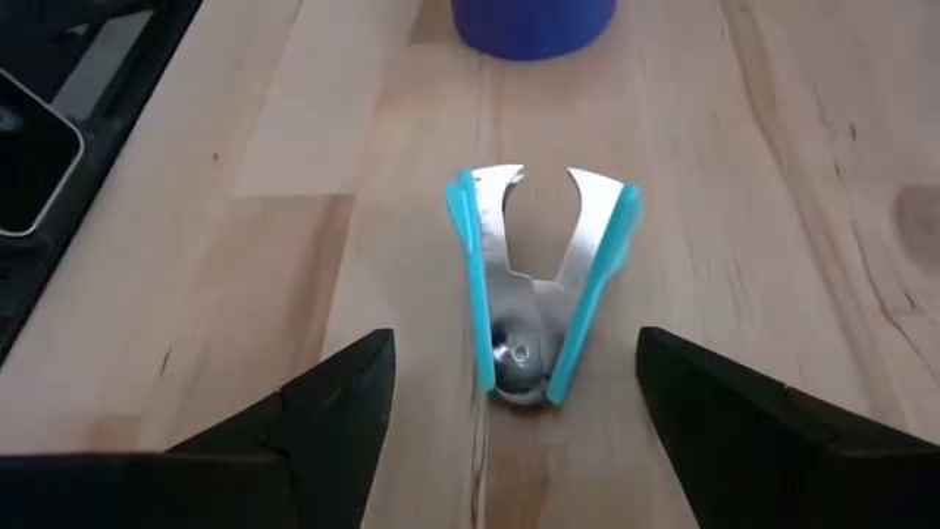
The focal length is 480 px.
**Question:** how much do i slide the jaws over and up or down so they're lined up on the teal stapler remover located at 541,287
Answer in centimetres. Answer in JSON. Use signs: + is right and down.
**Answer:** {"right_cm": 0.4, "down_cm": -1.1}

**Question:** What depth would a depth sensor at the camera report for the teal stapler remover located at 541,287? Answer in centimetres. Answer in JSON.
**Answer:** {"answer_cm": 11.2}

